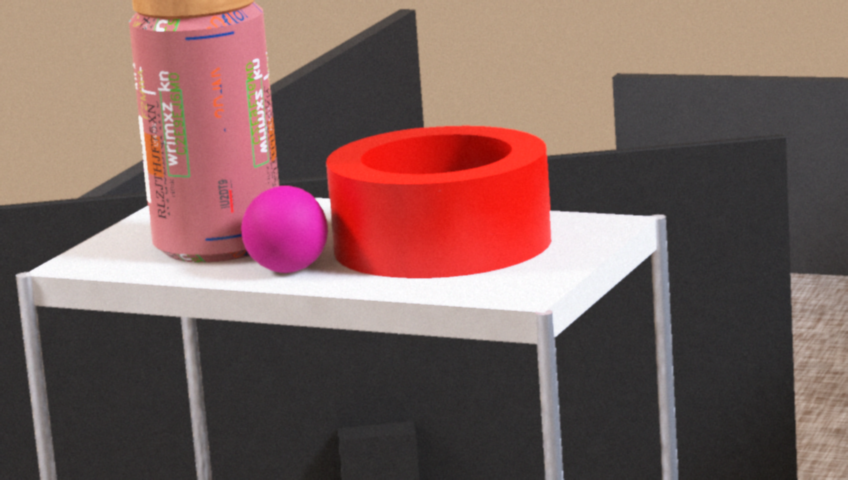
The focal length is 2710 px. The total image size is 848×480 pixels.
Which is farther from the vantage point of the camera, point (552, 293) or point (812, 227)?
point (812, 227)

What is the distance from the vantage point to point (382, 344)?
6.412 ft

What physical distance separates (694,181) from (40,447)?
2.248ft

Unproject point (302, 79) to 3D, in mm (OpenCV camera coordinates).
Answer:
(-133, -175, 2962)

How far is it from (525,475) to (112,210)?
14.21 inches

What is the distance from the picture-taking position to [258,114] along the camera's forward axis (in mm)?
1359

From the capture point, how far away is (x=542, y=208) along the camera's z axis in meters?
1.343

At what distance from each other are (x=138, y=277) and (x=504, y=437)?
0.670 m

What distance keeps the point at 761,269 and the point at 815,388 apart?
85.3cm

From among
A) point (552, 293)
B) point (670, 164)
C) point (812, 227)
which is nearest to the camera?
point (552, 293)

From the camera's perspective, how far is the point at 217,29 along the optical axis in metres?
1.334

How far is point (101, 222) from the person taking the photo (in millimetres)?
1912

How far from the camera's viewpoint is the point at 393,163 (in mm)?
1390

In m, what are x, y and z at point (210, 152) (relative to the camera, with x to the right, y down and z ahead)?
(-0.106, -0.043, 1.349)

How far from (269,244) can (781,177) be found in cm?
70.6

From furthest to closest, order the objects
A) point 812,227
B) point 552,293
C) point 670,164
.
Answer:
point 812,227 > point 670,164 > point 552,293

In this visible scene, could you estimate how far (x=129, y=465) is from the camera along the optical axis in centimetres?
196.4

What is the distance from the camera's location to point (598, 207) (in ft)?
6.361

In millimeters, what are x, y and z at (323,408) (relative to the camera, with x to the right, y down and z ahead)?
(-73, 122, 1964)

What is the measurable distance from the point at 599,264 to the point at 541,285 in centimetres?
4.0

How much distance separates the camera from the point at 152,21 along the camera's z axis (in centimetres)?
134.1
